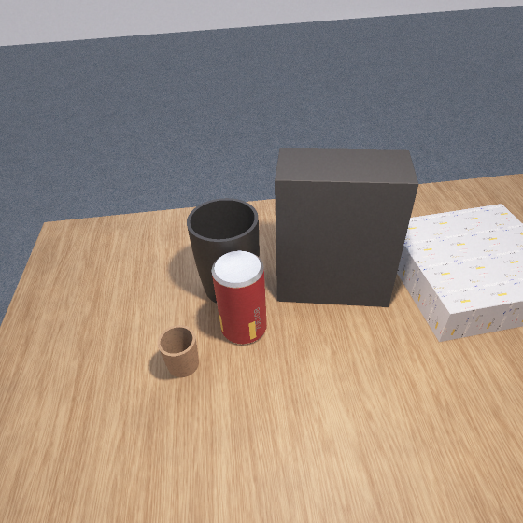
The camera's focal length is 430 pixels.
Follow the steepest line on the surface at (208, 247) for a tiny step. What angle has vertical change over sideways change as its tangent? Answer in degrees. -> About 90 degrees.
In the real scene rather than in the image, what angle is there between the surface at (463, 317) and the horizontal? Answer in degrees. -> About 90 degrees.
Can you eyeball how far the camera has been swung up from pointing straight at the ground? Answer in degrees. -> About 47 degrees.
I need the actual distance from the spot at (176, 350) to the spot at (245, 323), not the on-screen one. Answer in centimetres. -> About 10 cm.
